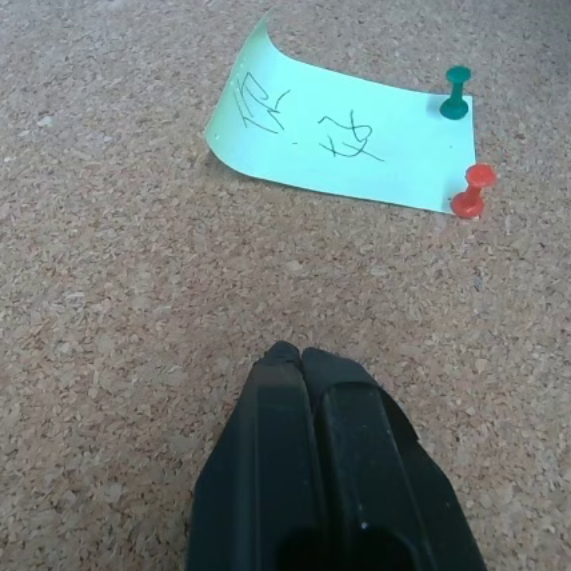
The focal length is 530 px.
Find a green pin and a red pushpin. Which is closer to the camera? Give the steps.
Green pin: at (456, 91), depth ≈ 14.9 cm
Red pushpin: at (472, 192), depth ≈ 12.8 cm
Compare the depths: 12.8 < 14.9
Answer: red pushpin
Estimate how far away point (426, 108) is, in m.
0.156
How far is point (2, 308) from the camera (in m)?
0.114
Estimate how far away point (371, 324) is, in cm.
11.5
